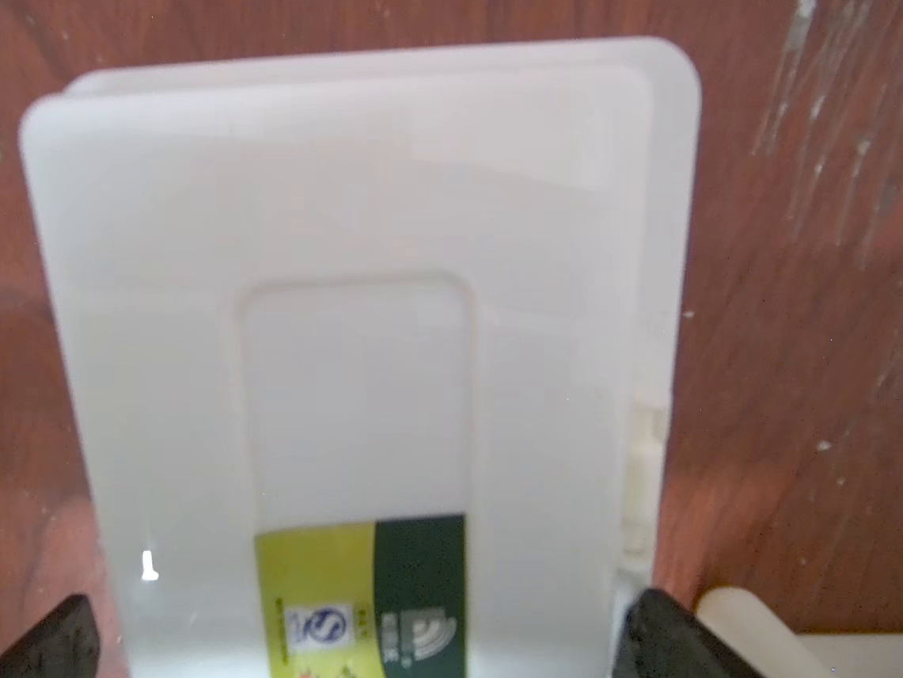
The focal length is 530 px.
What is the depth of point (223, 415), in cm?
8.4
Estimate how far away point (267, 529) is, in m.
0.088
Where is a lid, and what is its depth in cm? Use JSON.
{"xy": [363, 256], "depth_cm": 8.0}
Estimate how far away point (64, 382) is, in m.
0.102
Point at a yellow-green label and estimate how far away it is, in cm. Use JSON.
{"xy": [363, 589], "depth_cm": 9.0}
